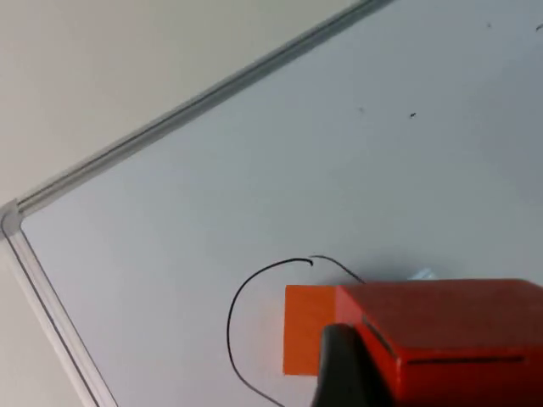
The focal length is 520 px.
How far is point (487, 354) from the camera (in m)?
0.096
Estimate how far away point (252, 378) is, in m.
0.328
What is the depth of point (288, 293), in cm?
29.2
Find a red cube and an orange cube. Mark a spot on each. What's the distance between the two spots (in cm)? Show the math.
Red cube: at (450, 335), depth ≈ 10.2 cm
Orange cube: at (305, 331), depth ≈ 28.2 cm
Gap in the image plane ≈ 4.4 cm
Depth gap = 28.2 - 10.2 = 18.0 cm
Straight-line distance = sqrt(gap in the image plane^2 + depth gap^2) = sqrt(4.4^2 + 18.0^2) = 18.5 cm
